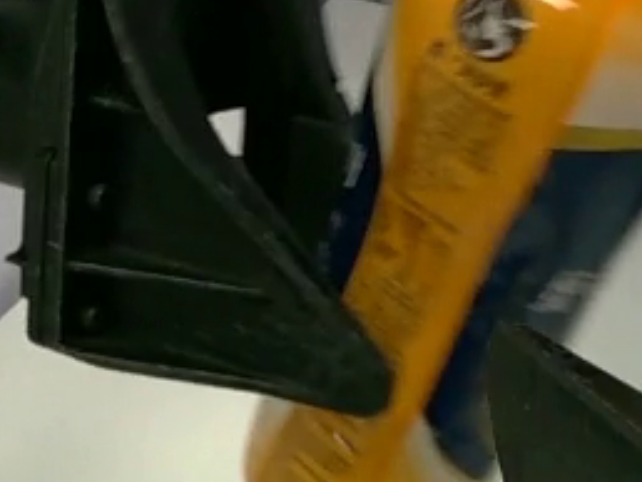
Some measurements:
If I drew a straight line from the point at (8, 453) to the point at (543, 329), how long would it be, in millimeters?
690 mm
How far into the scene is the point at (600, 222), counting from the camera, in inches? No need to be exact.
8 in
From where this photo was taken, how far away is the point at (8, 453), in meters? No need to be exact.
0.81 m
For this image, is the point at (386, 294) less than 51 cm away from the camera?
yes
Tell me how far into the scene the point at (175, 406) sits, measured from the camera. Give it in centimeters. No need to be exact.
77 cm
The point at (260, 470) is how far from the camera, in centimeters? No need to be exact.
26 cm
